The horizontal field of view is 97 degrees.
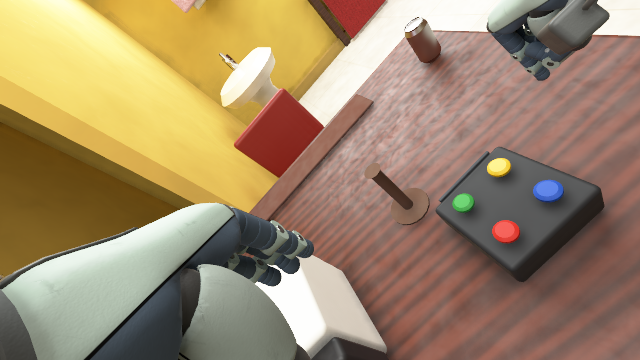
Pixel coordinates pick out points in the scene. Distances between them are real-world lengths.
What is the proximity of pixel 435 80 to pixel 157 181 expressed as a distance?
1.07 metres

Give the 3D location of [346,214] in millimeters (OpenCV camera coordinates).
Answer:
(70, 90, 750)

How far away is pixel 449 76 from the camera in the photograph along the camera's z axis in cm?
76.0

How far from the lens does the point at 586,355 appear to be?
344mm

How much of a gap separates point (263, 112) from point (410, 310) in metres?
1.26

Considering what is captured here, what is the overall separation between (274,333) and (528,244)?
43.5 cm

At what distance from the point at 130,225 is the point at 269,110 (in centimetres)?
221.7

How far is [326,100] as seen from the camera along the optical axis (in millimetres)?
2984

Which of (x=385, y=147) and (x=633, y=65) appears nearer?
(x=633, y=65)

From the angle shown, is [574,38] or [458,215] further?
[458,215]

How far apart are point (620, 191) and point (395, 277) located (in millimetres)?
364

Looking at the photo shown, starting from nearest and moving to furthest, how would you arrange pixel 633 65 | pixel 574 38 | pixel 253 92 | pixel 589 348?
pixel 574 38 → pixel 589 348 → pixel 633 65 → pixel 253 92

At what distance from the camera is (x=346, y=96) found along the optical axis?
2738 millimetres

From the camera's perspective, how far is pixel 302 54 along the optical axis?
3356 mm

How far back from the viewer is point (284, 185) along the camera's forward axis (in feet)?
3.35

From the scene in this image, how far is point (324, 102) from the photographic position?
2.99 meters

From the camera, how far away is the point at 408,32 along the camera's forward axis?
787 millimetres

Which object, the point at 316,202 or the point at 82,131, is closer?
the point at 316,202

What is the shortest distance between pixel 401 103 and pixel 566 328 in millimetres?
631

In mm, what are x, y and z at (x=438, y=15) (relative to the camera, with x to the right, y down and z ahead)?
(994, -1379, 2396)

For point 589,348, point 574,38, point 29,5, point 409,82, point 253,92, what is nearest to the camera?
point 574,38

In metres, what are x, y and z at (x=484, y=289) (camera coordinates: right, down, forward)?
(0.260, 0.173, 0.451)

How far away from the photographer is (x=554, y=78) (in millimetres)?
557
